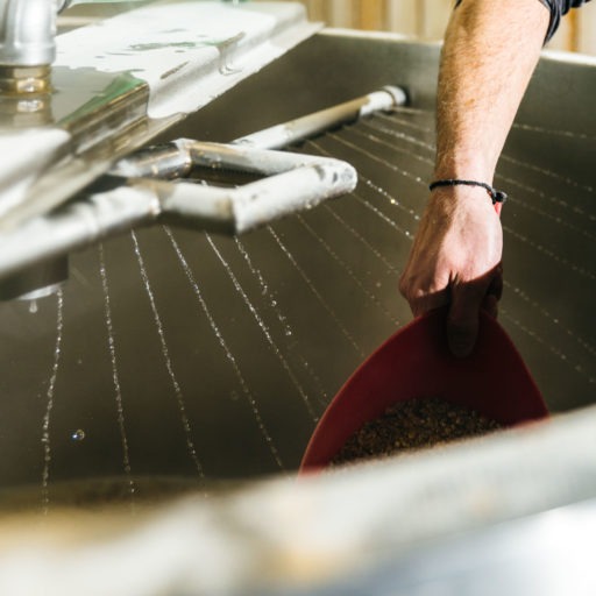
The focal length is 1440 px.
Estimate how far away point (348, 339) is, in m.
1.746
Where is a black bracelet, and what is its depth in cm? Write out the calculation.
Position in the image: (472, 183)
Opposite edges: (434, 181), (508, 196)
Size in pixels = √((508 − 434)² + (196 − 181)²) = 76 px
Actual size ≈ 7.2 cm
Depth = focal length × actual size / size in pixels = 1440 × 7.2 / 76 = 136.4 cm
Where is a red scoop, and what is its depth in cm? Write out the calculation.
Position in the image: (428, 378)
Opposite edges: (326, 409), (519, 360)
Size in pixels = √((519 − 326)² + (409 − 360)²) = 199 px
Actual size ≈ 18.1 cm
Depth = focal length × actual size / size in pixels = 1440 × 18.1 / 199 = 131.0 cm
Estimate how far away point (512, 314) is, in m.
1.683
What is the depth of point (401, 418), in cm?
130.1
